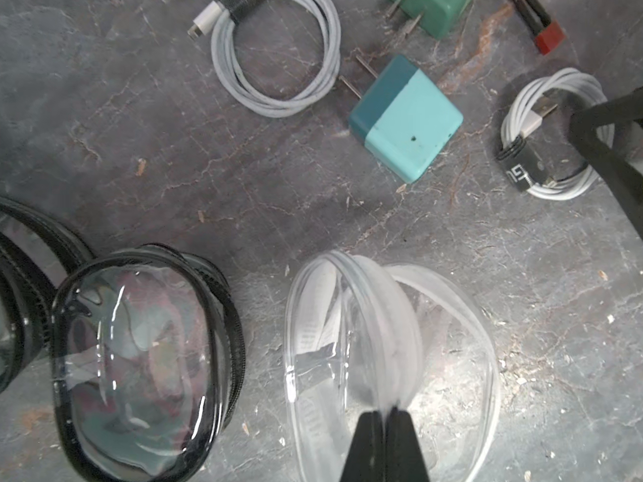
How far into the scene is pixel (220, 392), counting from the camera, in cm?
16.4 cm
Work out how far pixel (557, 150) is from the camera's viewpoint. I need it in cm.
17.3 cm
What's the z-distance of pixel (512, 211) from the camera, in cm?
17.7 cm
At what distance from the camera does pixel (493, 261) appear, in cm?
17.9 cm
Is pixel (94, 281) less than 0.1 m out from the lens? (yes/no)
no
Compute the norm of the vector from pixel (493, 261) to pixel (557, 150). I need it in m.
0.071 m
